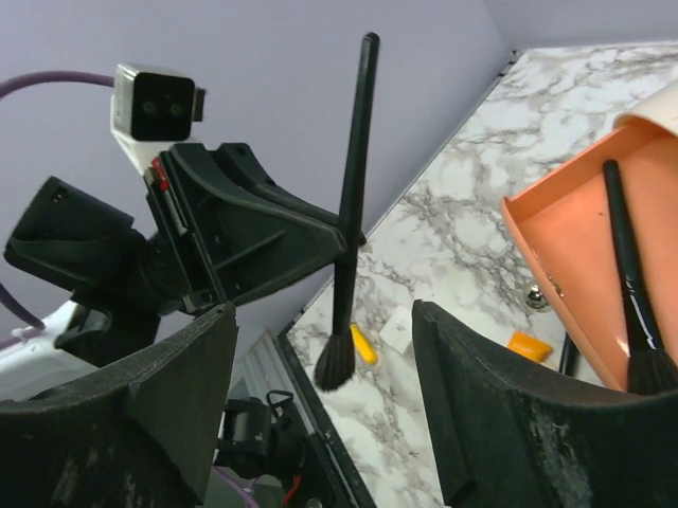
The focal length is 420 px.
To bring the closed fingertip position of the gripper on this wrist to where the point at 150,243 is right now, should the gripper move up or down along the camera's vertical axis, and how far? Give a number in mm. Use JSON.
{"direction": "up", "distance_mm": 28}

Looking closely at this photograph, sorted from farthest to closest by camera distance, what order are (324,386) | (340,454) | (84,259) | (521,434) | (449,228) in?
(449,228) → (340,454) → (84,259) → (324,386) → (521,434)

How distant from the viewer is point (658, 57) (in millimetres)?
560

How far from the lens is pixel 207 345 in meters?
0.11

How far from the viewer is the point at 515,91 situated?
72.3 cm

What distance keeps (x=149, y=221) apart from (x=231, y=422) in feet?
1.13

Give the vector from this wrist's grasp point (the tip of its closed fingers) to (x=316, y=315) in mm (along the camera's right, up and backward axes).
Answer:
(-43, -90, -626)

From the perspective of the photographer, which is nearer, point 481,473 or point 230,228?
point 481,473

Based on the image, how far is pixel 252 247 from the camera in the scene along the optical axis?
0.23 metres

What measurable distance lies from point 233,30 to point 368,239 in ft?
1.35

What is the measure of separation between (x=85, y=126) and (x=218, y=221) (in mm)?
471

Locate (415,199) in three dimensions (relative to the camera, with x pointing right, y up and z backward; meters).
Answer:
(0.133, 0.104, -0.754)

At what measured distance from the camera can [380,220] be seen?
81.0cm

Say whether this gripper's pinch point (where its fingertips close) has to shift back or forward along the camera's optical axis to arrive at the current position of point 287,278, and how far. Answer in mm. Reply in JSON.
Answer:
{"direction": "forward", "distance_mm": 73}

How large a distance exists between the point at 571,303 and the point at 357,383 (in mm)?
391

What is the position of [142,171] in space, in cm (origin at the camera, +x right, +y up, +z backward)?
(-12.0, 5.1, -24.9)

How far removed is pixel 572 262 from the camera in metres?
0.30

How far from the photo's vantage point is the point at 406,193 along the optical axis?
78.4cm

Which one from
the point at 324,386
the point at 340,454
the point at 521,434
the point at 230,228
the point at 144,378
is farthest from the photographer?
the point at 340,454

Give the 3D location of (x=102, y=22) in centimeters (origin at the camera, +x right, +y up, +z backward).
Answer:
(-32.1, 31.4, -54.9)

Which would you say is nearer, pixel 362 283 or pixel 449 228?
pixel 449 228

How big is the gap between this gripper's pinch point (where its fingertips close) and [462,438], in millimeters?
69

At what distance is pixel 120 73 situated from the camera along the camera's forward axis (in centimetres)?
23.9

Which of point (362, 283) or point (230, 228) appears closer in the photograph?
point (230, 228)

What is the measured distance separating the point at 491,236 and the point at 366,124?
1.489 feet

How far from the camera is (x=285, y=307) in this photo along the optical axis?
84.8 centimetres

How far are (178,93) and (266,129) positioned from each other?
17.55 inches
